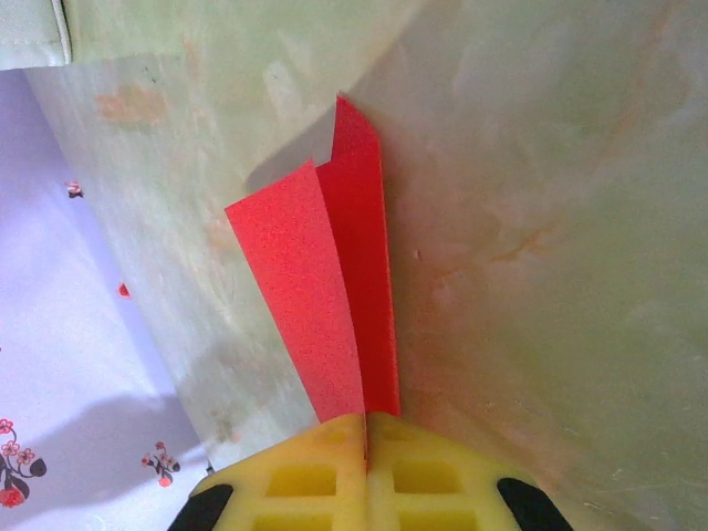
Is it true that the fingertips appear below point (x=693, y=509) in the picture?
No.
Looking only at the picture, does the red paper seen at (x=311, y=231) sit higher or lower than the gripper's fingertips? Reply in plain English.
The red paper seen at (x=311, y=231) is higher in the picture.
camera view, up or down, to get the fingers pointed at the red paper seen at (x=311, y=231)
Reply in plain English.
In the camera picture, the vertical way to aim at the red paper seen at (x=311, y=231) is up.
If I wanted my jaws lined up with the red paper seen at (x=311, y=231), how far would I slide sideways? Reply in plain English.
For the fingers to line up with the red paper seen at (x=311, y=231), the hand should shift 14 millimetres left.
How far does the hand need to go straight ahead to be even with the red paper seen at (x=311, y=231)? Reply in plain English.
Along the gripper's pointing direction, the red paper seen at (x=311, y=231) lies ahead of the fingertips by 35 millimetres.
